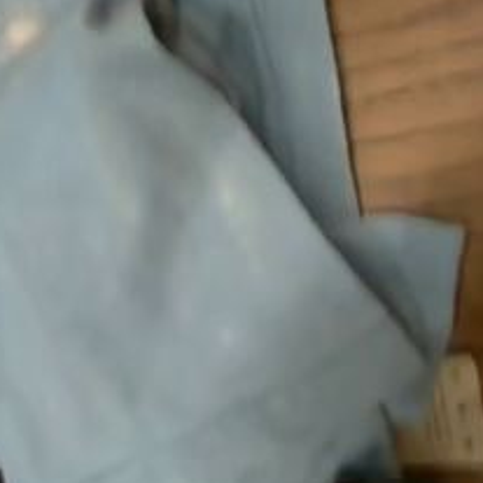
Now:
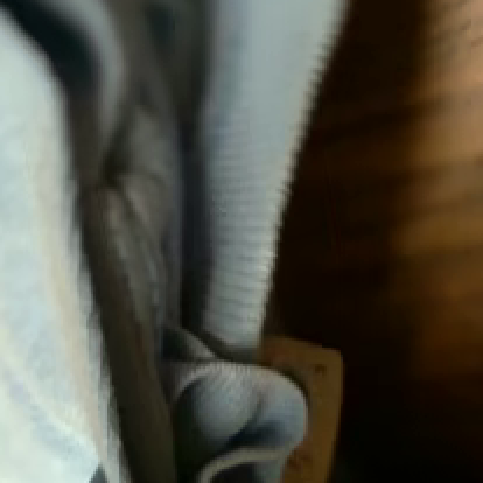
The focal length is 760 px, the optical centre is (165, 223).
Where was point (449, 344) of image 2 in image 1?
out of view
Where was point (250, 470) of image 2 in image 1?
on the gripper
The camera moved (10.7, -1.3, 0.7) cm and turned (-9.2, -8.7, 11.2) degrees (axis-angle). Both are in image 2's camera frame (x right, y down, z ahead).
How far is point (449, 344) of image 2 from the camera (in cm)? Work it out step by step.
Match in image 1: out of view, so can't triangulate
Depth by eye ≈ 14.7 cm
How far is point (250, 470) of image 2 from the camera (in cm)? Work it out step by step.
Match in image 1: it moves with the camera, so can't triangulate
Depth by eye ≈ 9.3 cm
